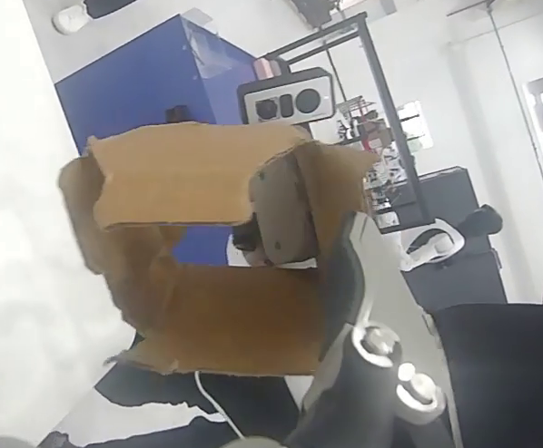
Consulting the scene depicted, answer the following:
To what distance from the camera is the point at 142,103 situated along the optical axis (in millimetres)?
659

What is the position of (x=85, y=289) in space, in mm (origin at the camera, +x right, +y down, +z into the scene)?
(-219, 83, 498)

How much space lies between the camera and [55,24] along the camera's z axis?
1605 mm

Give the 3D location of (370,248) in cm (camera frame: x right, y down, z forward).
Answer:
(2.4, 0.6, 12.2)

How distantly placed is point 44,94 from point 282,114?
0.353m

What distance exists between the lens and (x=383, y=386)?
0.284 feet

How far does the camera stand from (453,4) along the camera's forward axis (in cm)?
657.5

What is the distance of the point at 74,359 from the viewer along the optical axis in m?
0.454

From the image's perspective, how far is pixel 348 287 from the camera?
114 millimetres

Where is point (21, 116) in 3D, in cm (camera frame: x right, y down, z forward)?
(-28.9, -12.8, 45.5)

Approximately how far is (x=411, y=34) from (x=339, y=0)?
4.094 feet

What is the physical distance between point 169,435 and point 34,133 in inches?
26.31

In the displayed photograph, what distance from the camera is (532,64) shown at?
21.074ft

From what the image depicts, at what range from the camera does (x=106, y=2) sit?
1692 millimetres

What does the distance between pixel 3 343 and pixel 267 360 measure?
31.6 centimetres

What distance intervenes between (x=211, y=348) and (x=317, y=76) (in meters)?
0.227

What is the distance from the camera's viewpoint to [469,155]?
6514 mm

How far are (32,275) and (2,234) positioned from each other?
5.7 centimetres
